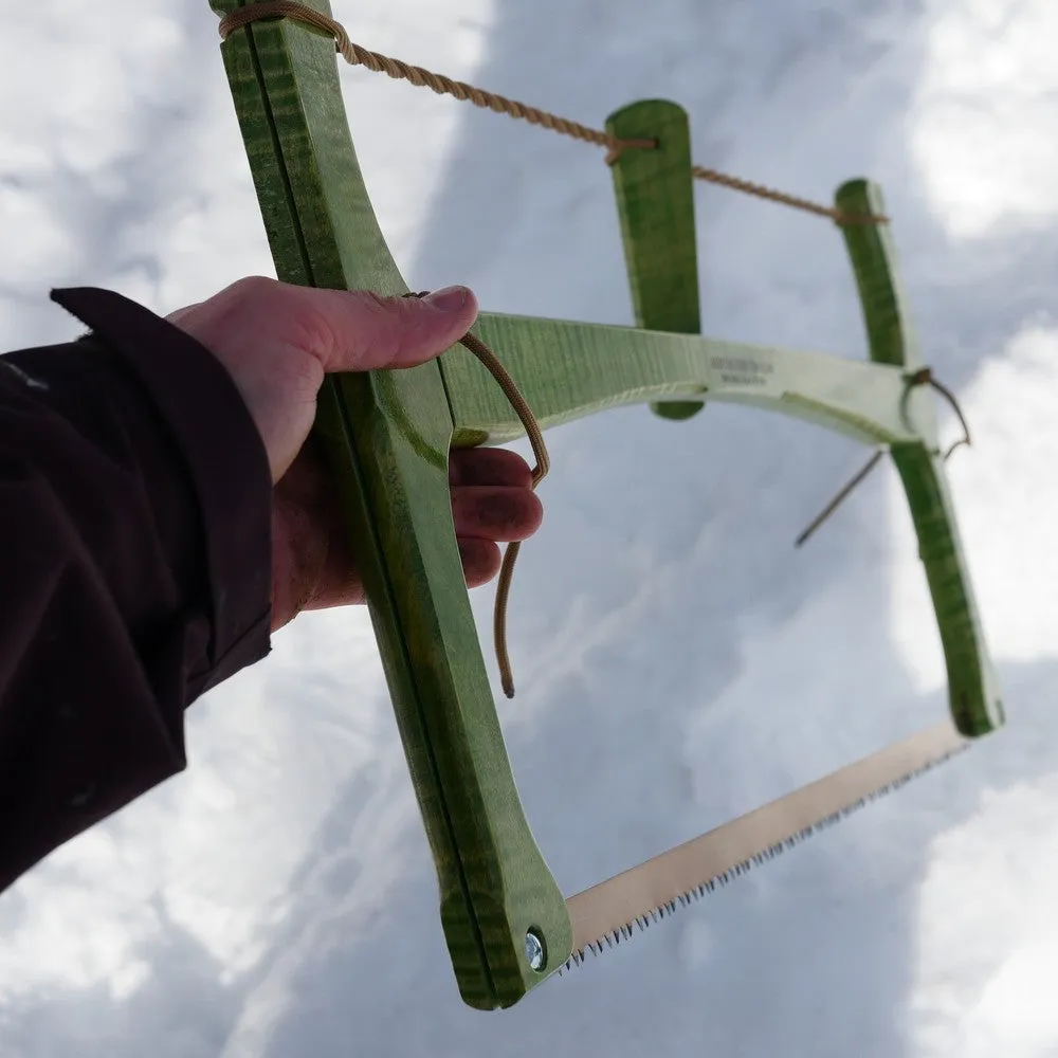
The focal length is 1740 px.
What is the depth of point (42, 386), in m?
0.541
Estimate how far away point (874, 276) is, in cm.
127.4
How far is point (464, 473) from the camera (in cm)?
80.9
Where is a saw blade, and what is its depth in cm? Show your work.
Pixel: (746, 841)
Opposite edges: (575, 933), (959, 733)
Size in the image = sqrt((959 - 575)^2 + (933 - 733)^2) = 433 px
Actual size ≈ 22.0 cm
Depth = focal length * actual size / size in the image = 1740 * 22.0 / 433 = 88.4 cm
